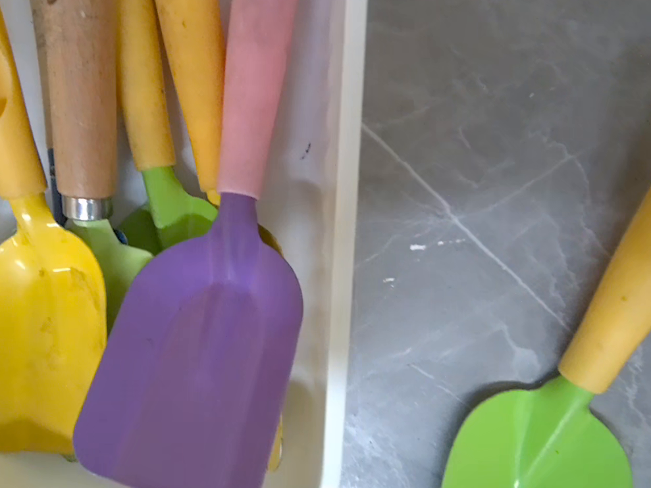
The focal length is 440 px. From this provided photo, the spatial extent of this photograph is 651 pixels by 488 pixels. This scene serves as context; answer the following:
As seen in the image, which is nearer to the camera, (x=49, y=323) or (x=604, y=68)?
(x=49, y=323)

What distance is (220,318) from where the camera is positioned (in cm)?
15.7

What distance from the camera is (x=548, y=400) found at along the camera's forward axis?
198mm

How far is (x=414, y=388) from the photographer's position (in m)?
0.201

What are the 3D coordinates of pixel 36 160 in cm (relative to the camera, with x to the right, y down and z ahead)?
(-10.8, -2.9, 15.3)

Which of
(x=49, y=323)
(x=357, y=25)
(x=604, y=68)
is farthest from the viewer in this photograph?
(x=604, y=68)

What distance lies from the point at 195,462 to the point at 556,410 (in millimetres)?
148

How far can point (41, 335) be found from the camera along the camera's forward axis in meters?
0.170

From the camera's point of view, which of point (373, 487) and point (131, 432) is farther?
point (373, 487)

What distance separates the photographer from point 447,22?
19.5cm

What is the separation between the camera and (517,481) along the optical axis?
0.664 feet

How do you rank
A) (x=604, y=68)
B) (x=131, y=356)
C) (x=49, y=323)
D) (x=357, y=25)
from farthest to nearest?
(x=604, y=68), (x=49, y=323), (x=131, y=356), (x=357, y=25)

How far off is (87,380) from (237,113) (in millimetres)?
115

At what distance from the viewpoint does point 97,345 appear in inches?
6.47

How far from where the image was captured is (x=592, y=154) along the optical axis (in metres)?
0.199

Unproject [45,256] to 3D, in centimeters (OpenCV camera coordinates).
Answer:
(-11.4, 0.5, 16.6)

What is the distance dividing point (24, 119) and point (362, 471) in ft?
0.638

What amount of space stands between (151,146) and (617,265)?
0.596ft

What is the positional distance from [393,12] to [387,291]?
4.22 inches

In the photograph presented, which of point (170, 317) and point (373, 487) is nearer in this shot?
point (170, 317)

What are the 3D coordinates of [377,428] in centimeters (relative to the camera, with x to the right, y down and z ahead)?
(2.2, 7.8, 20.1)

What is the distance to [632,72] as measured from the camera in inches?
7.81
